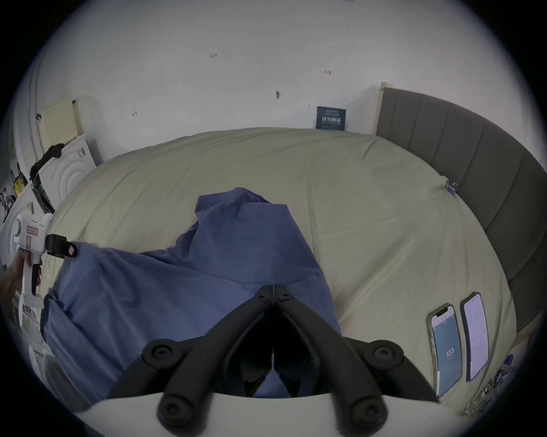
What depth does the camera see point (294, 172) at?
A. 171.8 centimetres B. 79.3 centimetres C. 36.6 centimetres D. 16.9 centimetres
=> C
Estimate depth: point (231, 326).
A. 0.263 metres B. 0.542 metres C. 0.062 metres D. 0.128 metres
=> C
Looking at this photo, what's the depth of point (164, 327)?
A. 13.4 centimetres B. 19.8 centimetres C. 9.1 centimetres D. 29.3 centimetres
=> A
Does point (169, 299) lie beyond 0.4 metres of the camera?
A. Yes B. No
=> B
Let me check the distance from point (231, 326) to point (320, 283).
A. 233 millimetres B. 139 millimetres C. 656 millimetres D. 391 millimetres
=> B
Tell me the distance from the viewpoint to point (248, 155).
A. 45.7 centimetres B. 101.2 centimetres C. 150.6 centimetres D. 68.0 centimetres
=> A
